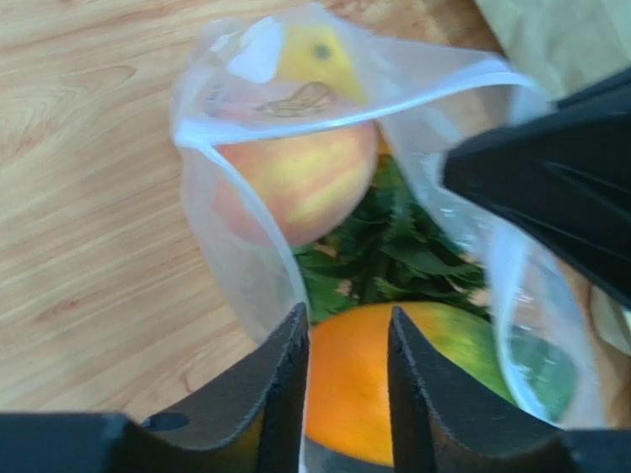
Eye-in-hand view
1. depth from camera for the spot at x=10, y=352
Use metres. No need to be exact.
0.30m
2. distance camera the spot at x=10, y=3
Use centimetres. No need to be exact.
32cm
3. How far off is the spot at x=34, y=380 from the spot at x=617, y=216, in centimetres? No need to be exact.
29cm
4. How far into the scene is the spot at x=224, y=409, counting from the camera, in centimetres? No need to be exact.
8cm
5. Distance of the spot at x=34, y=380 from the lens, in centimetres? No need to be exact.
30cm
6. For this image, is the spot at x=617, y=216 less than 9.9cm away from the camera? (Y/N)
N
